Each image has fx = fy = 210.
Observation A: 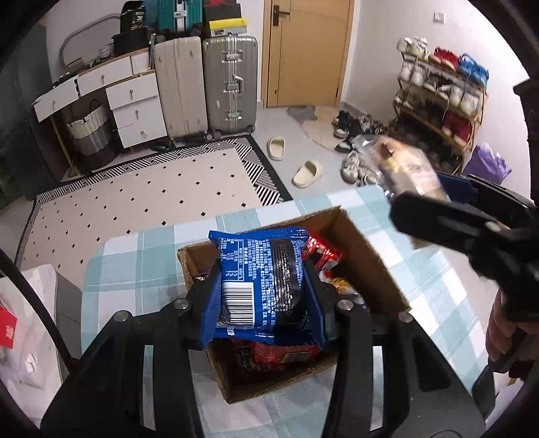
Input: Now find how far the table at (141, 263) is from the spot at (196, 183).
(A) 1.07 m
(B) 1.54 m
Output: A
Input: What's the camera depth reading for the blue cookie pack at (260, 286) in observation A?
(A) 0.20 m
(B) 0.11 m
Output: B
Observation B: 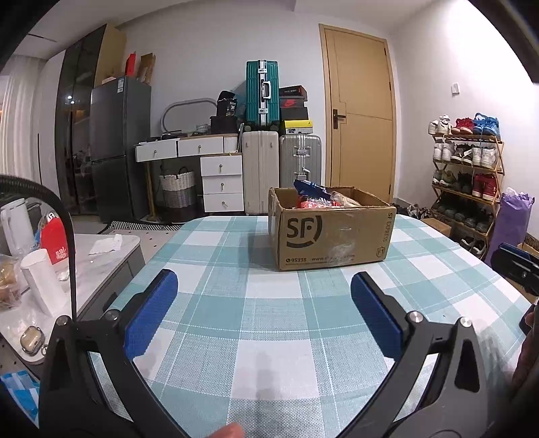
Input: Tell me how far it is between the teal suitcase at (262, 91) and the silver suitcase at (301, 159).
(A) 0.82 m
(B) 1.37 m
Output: A
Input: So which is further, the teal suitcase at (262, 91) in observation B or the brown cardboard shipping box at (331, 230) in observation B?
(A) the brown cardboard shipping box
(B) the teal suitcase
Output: B
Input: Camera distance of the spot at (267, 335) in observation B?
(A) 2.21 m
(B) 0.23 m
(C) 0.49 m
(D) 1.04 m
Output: B
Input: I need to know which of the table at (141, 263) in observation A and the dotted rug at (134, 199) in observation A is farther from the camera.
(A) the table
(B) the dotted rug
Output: B
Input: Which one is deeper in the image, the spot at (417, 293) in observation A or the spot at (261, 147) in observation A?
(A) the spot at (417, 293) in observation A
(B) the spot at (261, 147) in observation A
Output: B
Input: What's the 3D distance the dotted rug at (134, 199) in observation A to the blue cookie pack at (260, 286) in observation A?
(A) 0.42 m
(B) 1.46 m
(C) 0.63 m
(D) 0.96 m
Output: B
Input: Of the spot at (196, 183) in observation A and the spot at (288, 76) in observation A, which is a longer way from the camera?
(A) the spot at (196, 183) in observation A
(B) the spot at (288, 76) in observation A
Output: B
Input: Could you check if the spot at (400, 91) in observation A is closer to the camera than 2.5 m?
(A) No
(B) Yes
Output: B
